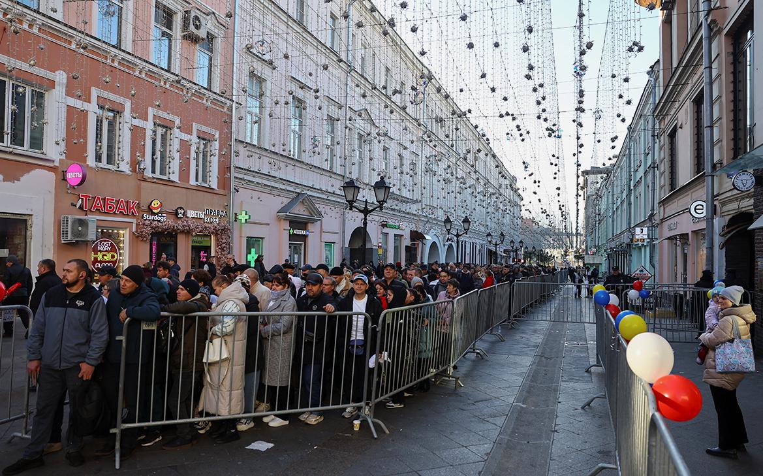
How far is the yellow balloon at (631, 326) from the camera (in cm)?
486.7
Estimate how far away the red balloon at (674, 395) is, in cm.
318.2
